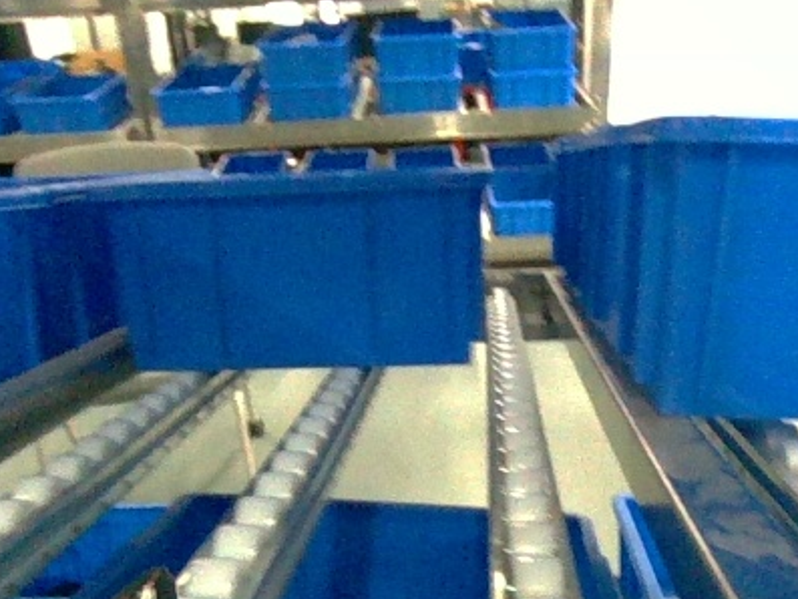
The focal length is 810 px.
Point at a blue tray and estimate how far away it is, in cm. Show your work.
Pixel: (250, 272)
Edge pixels: (119, 275), (479, 265)
Apparent size = √((479 − 119)² + (275 − 265)²) = 360 px
Real size ≈ 32.4 cm
Depth = focal length × real size / apparent size = 810 × 32.4 / 360 = 72.9 cm
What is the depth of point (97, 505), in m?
0.551
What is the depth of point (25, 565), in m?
0.460
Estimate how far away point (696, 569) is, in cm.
33.5
